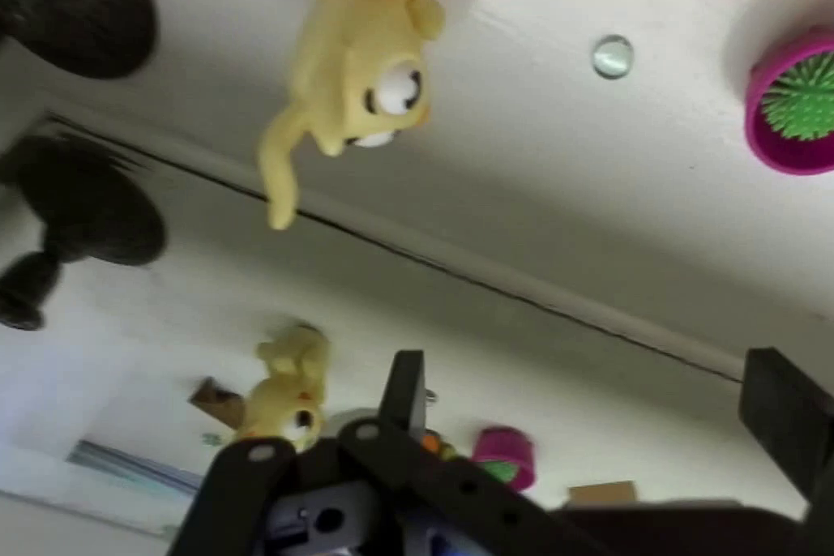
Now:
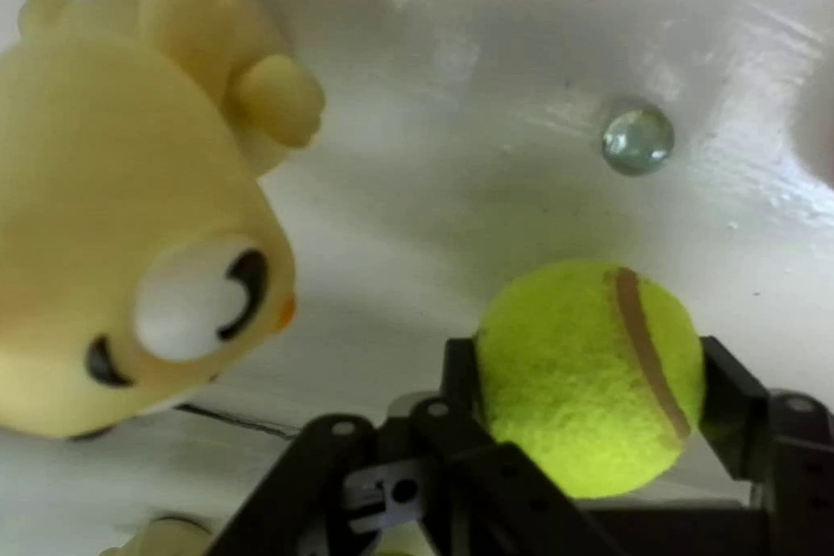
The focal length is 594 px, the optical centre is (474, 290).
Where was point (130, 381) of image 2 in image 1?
[373, 112]
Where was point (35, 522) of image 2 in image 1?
[210, 324]
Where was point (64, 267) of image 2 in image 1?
[363, 58]
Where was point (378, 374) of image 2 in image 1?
[453, 214]
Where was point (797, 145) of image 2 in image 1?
[706, 66]
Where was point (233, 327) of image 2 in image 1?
[410, 100]
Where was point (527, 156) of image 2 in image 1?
[551, 65]
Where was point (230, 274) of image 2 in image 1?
[410, 77]
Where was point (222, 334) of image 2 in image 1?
[406, 103]
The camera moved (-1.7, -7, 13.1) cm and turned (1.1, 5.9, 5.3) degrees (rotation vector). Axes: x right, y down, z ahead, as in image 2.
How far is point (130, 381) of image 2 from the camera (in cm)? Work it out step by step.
In image 1: (373, 112)
Lens distortion: small
Corrected for the turn = (373, 112) rotated by (-1.1, -5.9, -5.3) degrees = (294, 133)
Disparity in y = 133 - 381 = -248 px
Pixels from centre = 133 - 290 = -157 px
Depth = (focal length * move down - pixels from centre * move ahead) / disparity = (594 * (-7) - (-157) * 13.1) / (-248) = (-4158 - (-2056.7)) / (-248) = -2101.3 / (-248) = 8.5 cm
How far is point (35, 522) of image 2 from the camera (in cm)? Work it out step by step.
In image 1: (210, 324)
Lens distortion: small
Corrected for the turn = (210, 324) rotated by (-1.1, -5.9, -5.3) degrees = (138, 366)
Disparity in y = 366 - 522 = -156 px
Pixels from centre = 366 - 290 = 76 px
Depth = (focal length * move down - pixels from centre * move ahead) / disparity = (594 * (-7) - 76 * 13.1) / (-156) = (-4158 - 995.6) / (-156) = -5153.6 / (-156) = 33.0 cm
